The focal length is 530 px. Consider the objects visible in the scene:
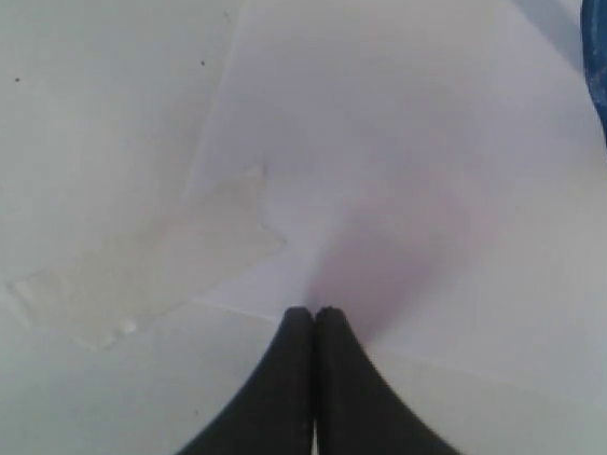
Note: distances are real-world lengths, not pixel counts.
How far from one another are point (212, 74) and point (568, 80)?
0.100 meters

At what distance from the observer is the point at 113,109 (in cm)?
11.2

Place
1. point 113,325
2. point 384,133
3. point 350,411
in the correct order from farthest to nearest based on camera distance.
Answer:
point 384,133, point 113,325, point 350,411

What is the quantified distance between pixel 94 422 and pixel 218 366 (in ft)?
0.086

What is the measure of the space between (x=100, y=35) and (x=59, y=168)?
3.0 centimetres

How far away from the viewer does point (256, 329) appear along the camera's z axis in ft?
0.392

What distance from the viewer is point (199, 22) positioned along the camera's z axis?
11.9 centimetres

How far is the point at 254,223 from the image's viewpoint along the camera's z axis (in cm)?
12.0

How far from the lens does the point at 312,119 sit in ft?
0.413

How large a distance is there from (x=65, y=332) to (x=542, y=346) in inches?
4.58

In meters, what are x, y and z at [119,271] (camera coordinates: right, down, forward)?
(-0.038, 0.009, 0.111)

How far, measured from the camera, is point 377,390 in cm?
8.5

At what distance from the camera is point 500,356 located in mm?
139

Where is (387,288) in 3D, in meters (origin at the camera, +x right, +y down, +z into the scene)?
(0.021, 0.015, 0.130)

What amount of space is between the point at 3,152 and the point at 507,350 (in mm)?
126

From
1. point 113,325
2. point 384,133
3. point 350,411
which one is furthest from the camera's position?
point 384,133

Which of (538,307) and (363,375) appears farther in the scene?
(538,307)

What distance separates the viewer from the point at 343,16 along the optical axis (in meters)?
0.130

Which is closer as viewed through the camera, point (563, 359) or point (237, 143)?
point (237, 143)

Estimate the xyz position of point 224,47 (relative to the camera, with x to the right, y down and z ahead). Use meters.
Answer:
(-0.018, -0.041, 0.120)

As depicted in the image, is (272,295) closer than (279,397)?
No

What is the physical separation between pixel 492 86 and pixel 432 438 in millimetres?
101

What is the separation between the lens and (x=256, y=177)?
0.121m
